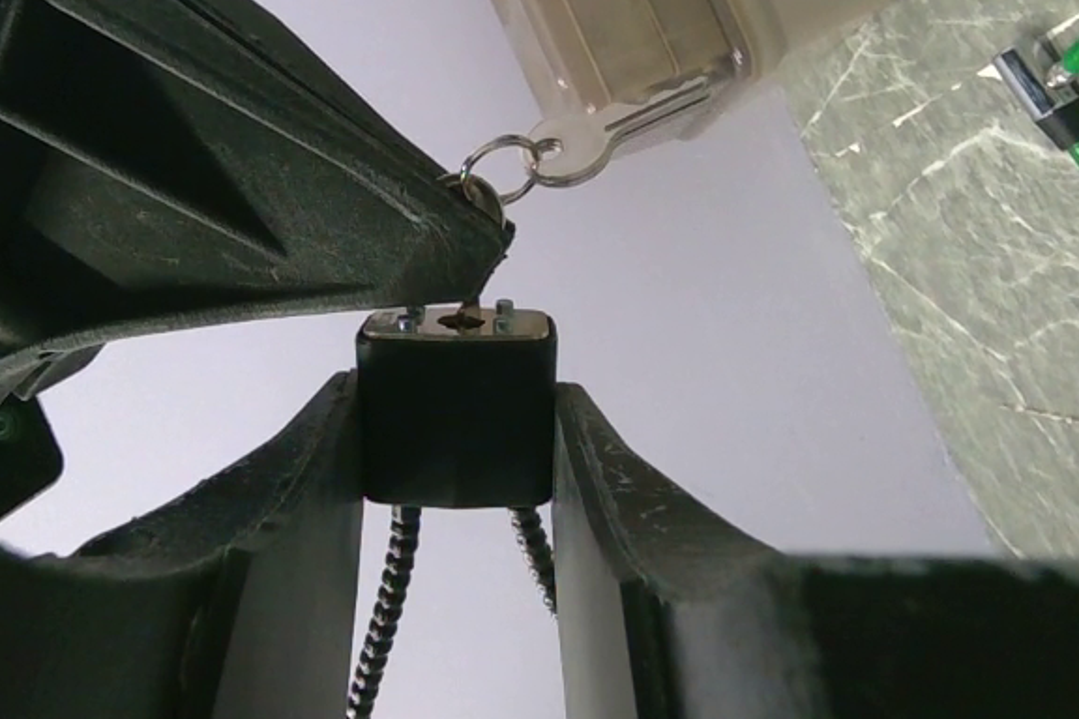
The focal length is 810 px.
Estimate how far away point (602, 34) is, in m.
0.487
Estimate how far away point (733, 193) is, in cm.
73.7
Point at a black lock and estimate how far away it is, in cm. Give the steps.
Pixel: (454, 364)
Edges: (455, 309), (461, 507)
Apparent span = √((461 - 455)² + (507 - 309)²) = 198 px
True span ≈ 3.4 cm
Depth = focal length · true span / apparent span = 810 · 3.4 / 198 = 13.9 cm
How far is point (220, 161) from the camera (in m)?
0.132
